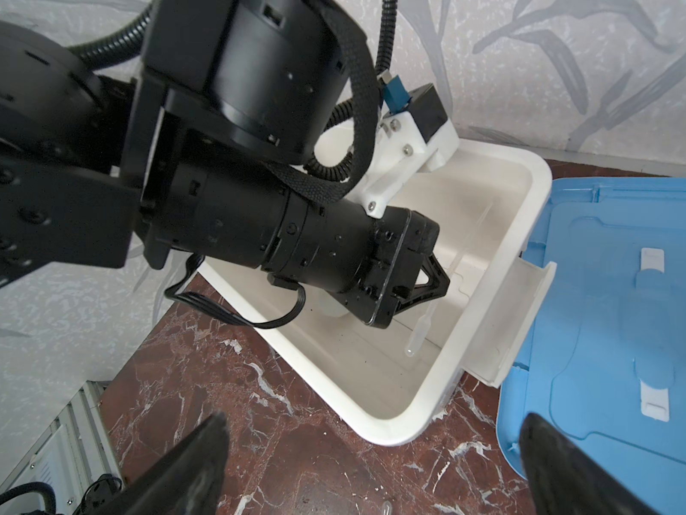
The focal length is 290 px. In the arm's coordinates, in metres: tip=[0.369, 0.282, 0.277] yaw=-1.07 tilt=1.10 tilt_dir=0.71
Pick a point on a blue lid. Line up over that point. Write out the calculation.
Blue lid: at (653, 363)
Spot straight below the gripper: (464, 453)
Offset right in the image ≈ 0.188 m
Offset up in the image ≈ 0.064 m
Image right, in the arm's axes = (cos(yaw), sin(yaw)) = (cos(-1.07), sin(-1.07)) = (0.480, -0.877)
Image up, in the arm's axes = (-sin(yaw), cos(yaw)) = (0.877, 0.480)
Move = offset right × image right + offset up × image up = 0.188 × (0.480, -0.877) + 0.064 × (0.877, 0.480) = (0.146, -0.134) m
New position = tip + move = (0.369, 0.282) + (0.146, -0.134) = (0.515, 0.148) m
Distance to move = √(0.146² + (-0.134)²) = 0.198 m
Lined up already (within 0.02 m)? 0.198 ≥ 0.02, so no
